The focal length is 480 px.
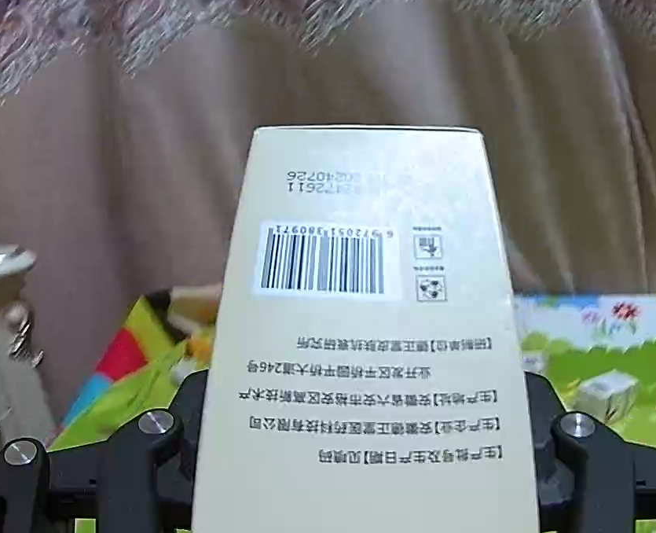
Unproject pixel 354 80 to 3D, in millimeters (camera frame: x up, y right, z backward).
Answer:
(245, 34, -609)

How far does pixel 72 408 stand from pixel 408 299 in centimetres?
43.2

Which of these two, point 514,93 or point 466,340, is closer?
point 466,340

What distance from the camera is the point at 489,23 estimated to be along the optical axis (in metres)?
0.552

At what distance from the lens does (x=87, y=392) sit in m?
0.415

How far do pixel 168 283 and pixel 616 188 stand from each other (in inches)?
26.68

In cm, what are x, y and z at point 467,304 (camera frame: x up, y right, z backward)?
(-0.7, 2.3, -7.9)

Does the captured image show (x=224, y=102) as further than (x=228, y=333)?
Yes

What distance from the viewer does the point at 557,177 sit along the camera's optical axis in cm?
61.8

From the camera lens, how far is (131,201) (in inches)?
26.70

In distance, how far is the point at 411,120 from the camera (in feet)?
2.030

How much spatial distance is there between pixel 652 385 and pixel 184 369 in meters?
0.558

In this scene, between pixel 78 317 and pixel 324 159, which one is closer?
pixel 324 159

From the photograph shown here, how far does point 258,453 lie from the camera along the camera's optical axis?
6.8 cm

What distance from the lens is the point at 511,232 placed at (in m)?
0.674

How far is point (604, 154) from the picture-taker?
580 mm

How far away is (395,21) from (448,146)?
1.880 feet
